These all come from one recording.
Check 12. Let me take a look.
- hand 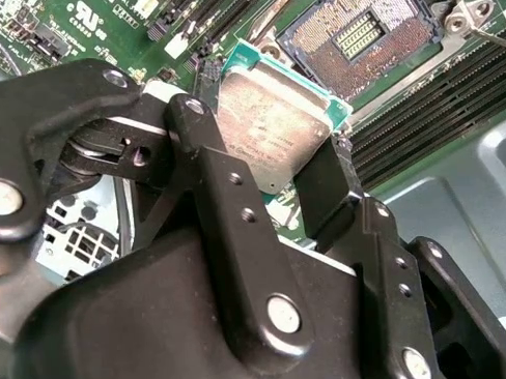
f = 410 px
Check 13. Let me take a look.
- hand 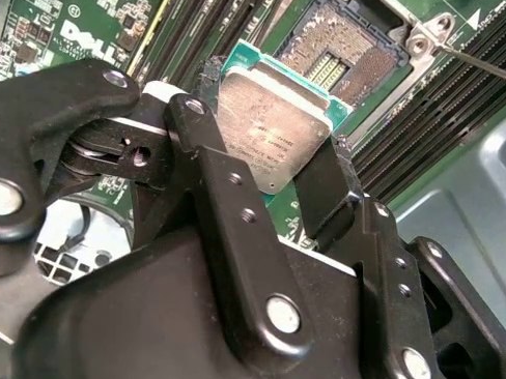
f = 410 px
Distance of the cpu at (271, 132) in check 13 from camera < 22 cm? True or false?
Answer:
true
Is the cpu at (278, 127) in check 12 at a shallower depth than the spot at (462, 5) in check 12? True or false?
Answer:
true
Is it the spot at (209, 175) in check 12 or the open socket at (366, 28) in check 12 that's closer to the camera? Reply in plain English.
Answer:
Weighing the spot at (209, 175) in check 12 against the open socket at (366, 28) in check 12 for camera distance, the nearer is the spot at (209, 175) in check 12.
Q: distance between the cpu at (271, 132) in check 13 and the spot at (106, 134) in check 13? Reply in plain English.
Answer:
Measured in 3D, the distance from the cpu at (271, 132) in check 13 to the spot at (106, 134) in check 13 is 6.4 cm.
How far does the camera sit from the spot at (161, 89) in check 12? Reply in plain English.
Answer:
From the lens, the spot at (161, 89) in check 12 is about 13.2 cm away.
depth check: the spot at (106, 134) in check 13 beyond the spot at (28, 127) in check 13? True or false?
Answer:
true
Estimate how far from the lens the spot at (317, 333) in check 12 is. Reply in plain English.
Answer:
From the lens, the spot at (317, 333) in check 12 is about 7.8 cm away.
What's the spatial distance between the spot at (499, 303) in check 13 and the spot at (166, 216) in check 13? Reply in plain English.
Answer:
The vector from the spot at (499, 303) in check 13 to the spot at (166, 216) in check 13 has a length of 14.8 cm.
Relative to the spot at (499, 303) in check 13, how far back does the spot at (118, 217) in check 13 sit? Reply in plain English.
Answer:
The extra depth of the spot at (118, 217) in check 13 over the spot at (499, 303) in check 13 is 6.9 cm.
